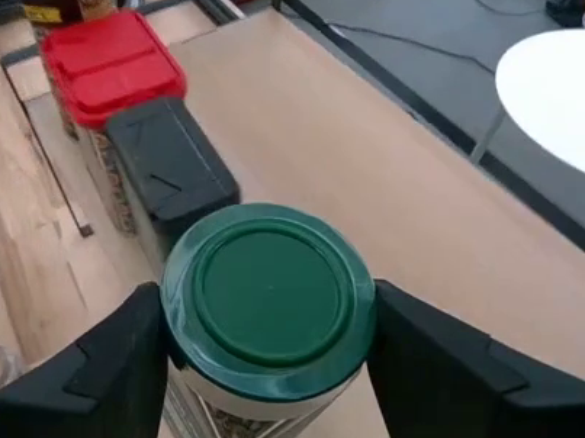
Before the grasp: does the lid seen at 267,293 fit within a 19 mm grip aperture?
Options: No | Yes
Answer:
No
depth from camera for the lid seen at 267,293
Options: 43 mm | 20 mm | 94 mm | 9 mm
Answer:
94 mm
